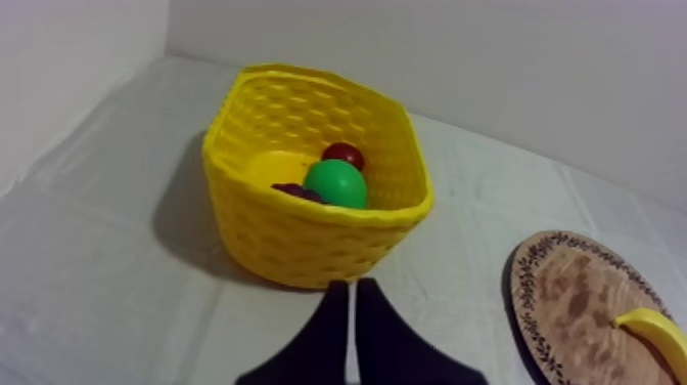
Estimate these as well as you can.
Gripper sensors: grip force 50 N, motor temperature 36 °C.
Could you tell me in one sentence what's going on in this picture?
A dark gripper points toward a yellow basket holding a few round and dark objects on a pale surface, with a banana lying on a round patterned board to the right.

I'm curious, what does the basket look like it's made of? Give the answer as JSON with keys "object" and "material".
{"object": "basket", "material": "plastic"}

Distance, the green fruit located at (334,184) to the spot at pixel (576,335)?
0.290 meters

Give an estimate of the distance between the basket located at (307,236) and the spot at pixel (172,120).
0.320 meters

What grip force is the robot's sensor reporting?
The grip force reading is 50 N.

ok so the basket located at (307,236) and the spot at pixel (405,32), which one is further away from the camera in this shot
the spot at pixel (405,32)

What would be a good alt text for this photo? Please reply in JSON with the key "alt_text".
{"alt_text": "Robot gripper in front of a yellow basket with colorful items inside, beside a round decorated board with a banana on it"}

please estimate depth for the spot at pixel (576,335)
0.335 meters

